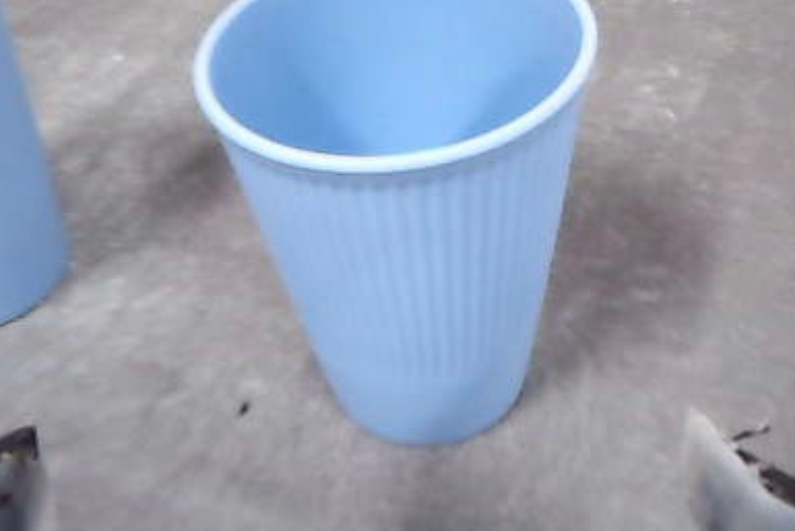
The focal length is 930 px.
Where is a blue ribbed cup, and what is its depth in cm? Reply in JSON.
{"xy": [389, 91], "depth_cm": 24.0}
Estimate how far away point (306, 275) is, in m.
0.203
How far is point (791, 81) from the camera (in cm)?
33.6
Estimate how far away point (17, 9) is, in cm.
43.5
